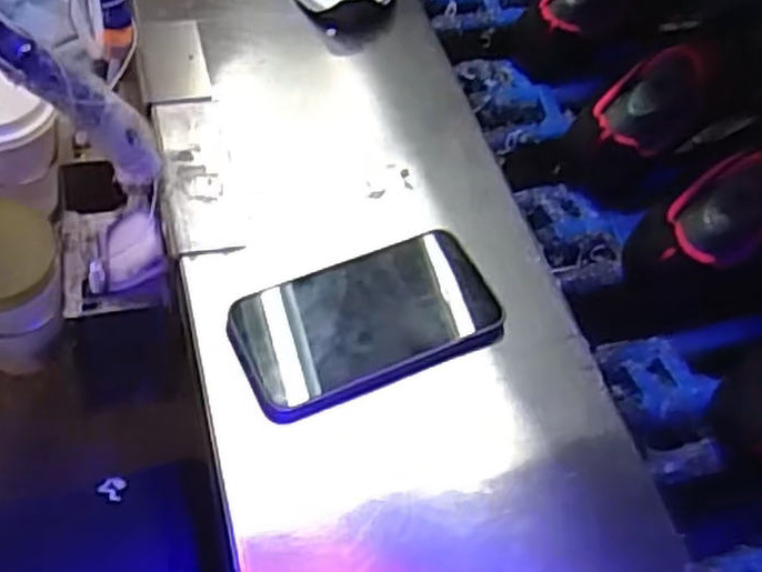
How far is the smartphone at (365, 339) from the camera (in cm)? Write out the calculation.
Edges: (242, 369), (482, 278)
Real size parallel to the image plane ≈ 15.5 cm
Size in the image = √((482 − 242)² + (369 − 278)²) = 257 px
Focal length ≈ 870 px
Distance = focal length × real size / size in the image = 870 × 15.5 / 257 = 52.5 cm
